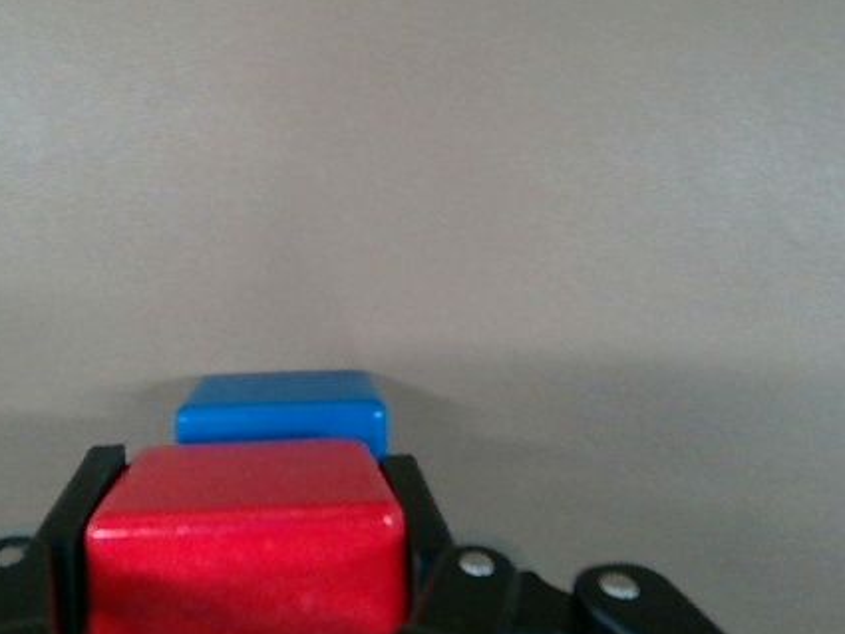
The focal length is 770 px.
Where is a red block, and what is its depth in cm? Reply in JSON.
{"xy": [243, 559], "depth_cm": 12.5}
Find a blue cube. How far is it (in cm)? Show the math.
Position in the image: (281, 406)
Opposite edges: (185, 400), (387, 416)
Apparent size = sqrt((387 - 185)^2 + (416 - 400)^2) = 203 px
Physical size ≈ 5.0 cm
Distance = focal length * physical size / apparent size = 770 * 5.0 / 203 = 19.0 cm
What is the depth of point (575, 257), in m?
0.231
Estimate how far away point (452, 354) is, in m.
0.230
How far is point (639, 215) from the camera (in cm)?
23.2
